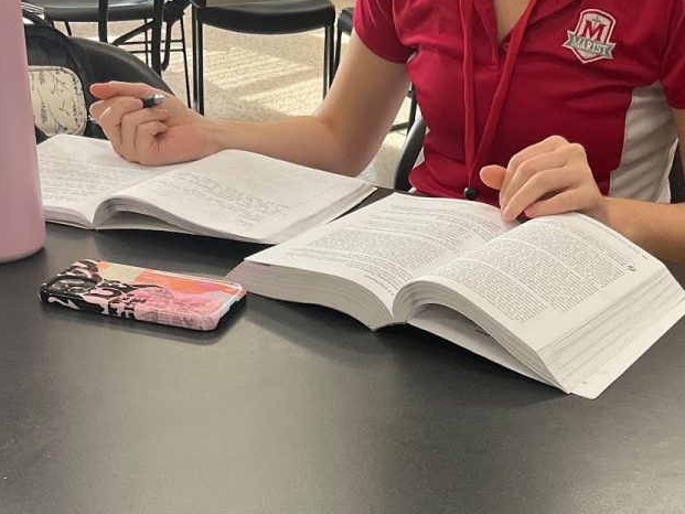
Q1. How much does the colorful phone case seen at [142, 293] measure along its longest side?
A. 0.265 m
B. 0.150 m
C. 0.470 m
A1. B

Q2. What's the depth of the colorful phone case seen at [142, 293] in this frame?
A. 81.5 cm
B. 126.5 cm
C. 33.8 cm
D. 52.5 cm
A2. B

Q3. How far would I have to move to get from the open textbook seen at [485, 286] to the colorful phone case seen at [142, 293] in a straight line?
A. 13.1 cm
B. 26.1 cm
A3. B

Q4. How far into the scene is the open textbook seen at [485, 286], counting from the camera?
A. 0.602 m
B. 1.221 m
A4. B

